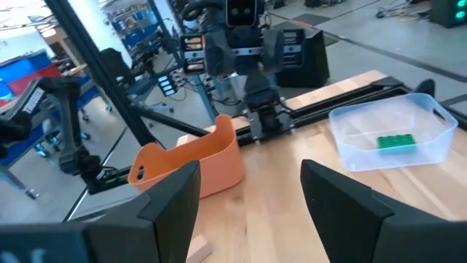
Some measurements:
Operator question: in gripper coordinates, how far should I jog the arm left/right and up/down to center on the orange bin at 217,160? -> You'd move 4.1 centimeters left and 18.6 centimeters down.
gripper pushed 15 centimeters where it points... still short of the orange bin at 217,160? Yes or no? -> yes
